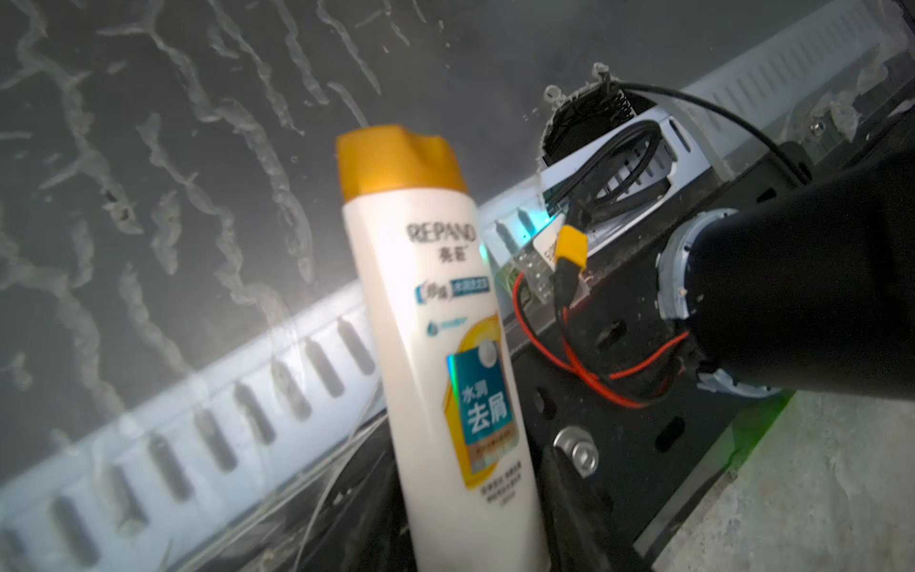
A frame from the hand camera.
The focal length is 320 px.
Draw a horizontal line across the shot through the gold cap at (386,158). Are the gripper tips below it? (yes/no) Yes.
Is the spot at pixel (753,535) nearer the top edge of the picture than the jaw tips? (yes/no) No.
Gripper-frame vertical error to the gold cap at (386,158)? 7.9 cm up.
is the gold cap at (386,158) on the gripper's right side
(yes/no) No.
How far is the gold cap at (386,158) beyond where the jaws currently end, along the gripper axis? 1.7 cm.
